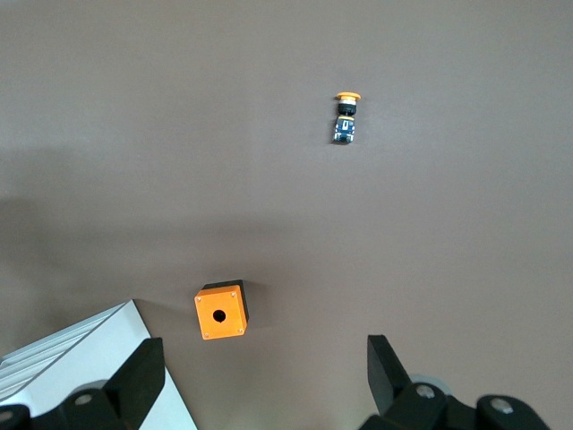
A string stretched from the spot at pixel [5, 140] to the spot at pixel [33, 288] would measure 27.6 cm.
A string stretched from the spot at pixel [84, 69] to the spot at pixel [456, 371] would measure 85.7 cm.
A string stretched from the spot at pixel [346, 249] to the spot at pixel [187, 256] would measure 28.7 cm.
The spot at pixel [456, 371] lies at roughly 64.0 cm from the camera.
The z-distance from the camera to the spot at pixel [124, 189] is 61.6 cm.
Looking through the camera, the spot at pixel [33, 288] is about 64.7 cm away.
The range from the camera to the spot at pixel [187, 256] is 62.8 cm.
